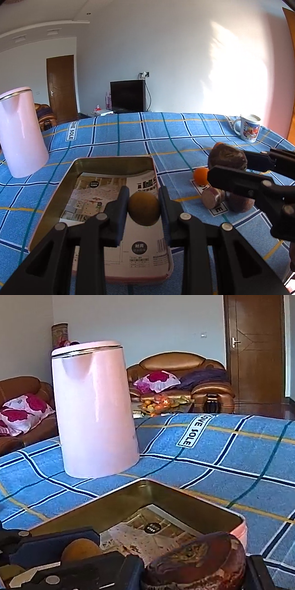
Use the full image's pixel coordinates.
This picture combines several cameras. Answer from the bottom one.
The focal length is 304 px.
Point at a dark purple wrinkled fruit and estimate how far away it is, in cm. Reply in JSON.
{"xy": [195, 579], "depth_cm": 9.8}
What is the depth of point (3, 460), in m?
0.488
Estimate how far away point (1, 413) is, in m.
2.270
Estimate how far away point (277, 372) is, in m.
4.190
